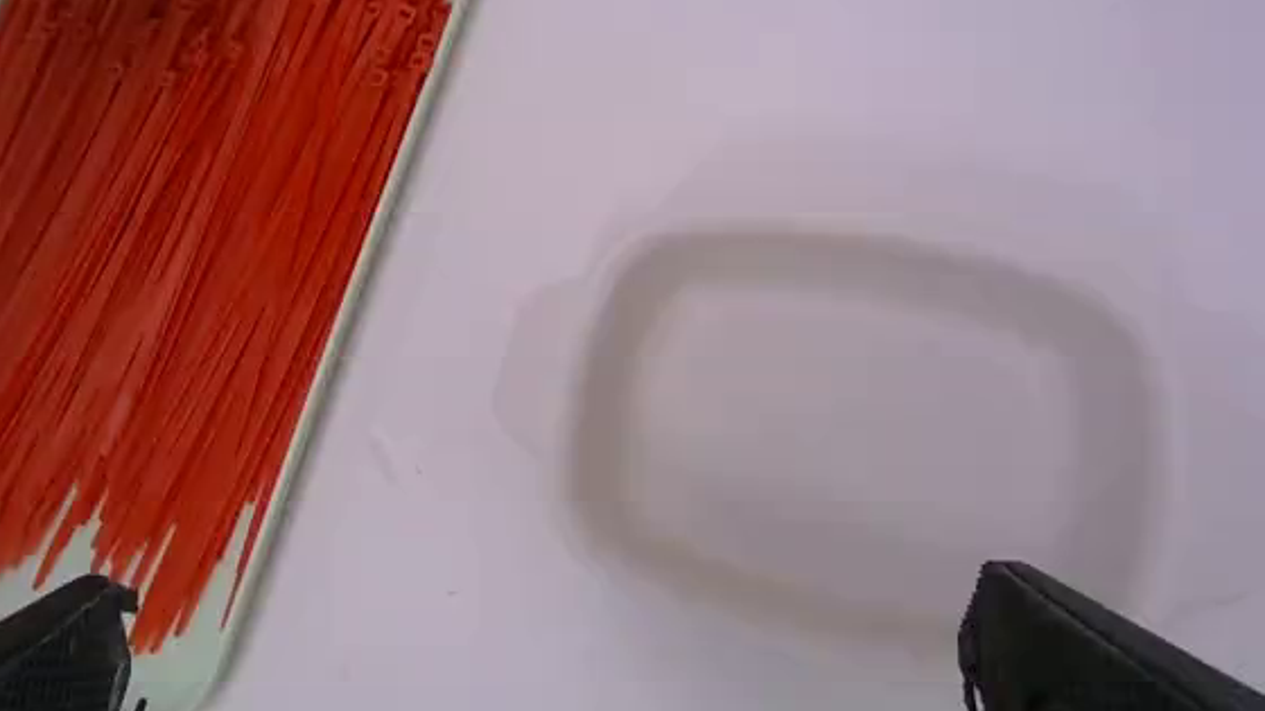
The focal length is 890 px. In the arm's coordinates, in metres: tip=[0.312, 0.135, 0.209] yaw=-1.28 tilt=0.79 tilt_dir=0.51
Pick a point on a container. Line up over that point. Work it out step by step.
Container: pixel (602, 420)
Going straight down, the gripper lands at: (701, 593)
Offset right in the image ≈ -0.033 m
Offset up in the image ≈ 0.063 m
Image right, in the arm's axes = (cos(yaw), sin(yaw)) = (cos(-1.28), sin(-1.28)) = (0.287, -0.958)
Image up, in the arm's axes = (-sin(yaw), cos(yaw)) = (0.958, 0.287)
Move = offset right × image right + offset up × image up = -0.033 × (0.287, -0.958) + 0.063 × (0.958, 0.287) = (0.051, 0.050) m
Target = tip + move = (0.312, 0.135) + (0.051, 0.050) = (0.363, 0.185) m
Length of the move = √(0.051² + 0.050²) = 0.071 m
Lined up before moving (within 0.02 m)? 0.071 ≥ 0.02, so no
